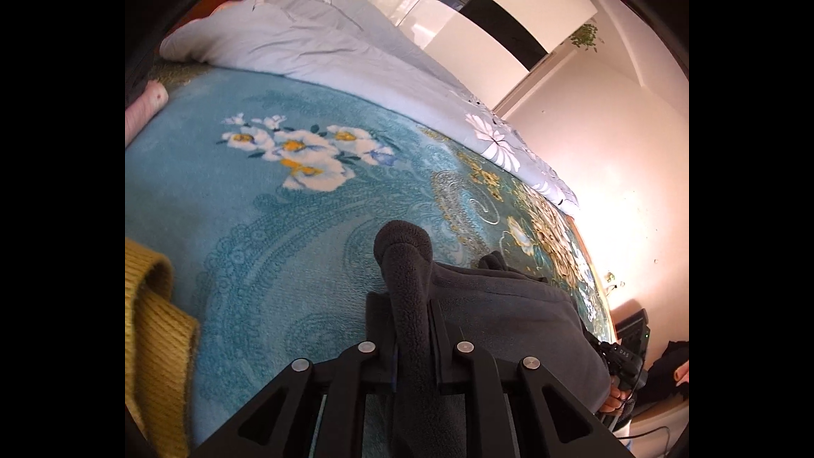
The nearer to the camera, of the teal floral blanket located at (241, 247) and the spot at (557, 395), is the spot at (557, 395).
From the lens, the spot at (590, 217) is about 153 cm away.
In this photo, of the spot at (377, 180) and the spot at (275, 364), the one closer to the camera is the spot at (275, 364).
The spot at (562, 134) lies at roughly 185 cm from the camera.
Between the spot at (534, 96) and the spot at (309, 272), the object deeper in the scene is the spot at (534, 96).
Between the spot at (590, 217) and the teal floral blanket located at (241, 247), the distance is 233 cm.
